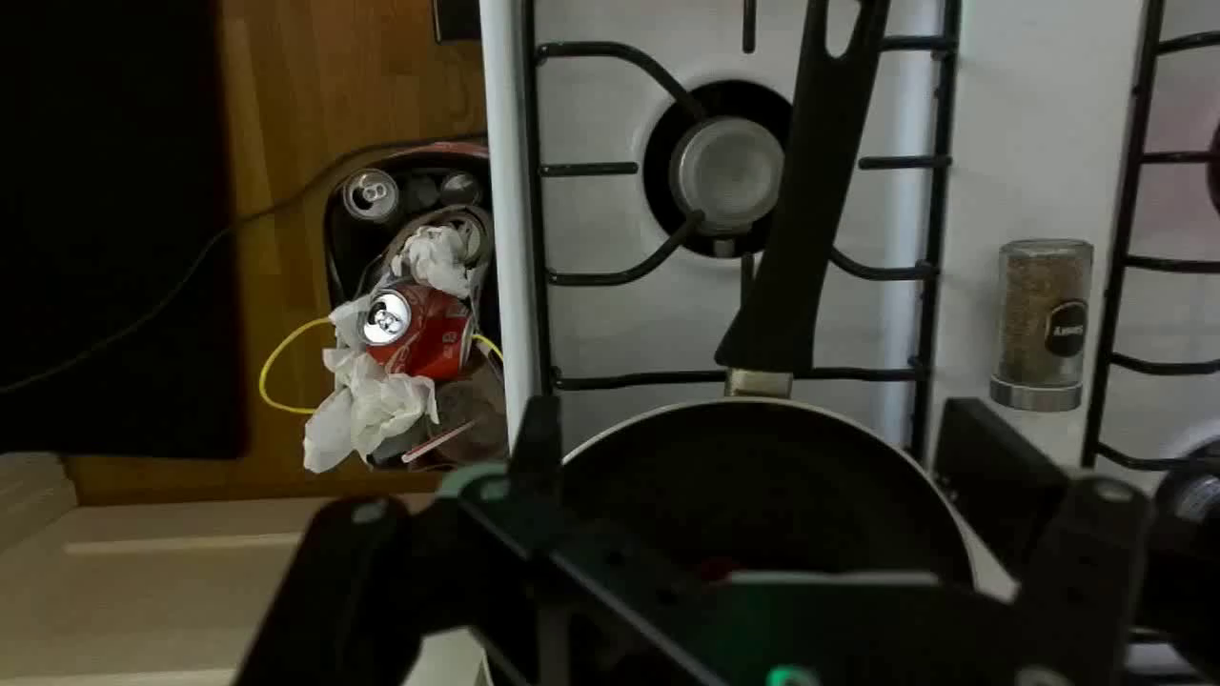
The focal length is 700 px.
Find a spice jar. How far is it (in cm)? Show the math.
Location: (1045, 318)
Edge pixels: (1035, 412), (1047, 238)
Span in pixels = sqrt((1047 - 1035)**2 + (412 - 238)**2) = 174 px
True span ~ 9.4 cm
Depth = focal length * true span / span in pixels = 700 * 9.4 / 174 = 37.8 cm
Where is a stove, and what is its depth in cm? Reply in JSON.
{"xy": [1043, 142], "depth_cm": 38.4}
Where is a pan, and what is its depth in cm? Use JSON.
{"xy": [762, 476], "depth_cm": 38.6}
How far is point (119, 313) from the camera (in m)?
1.399
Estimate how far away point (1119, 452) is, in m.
0.442
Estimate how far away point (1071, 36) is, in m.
0.371
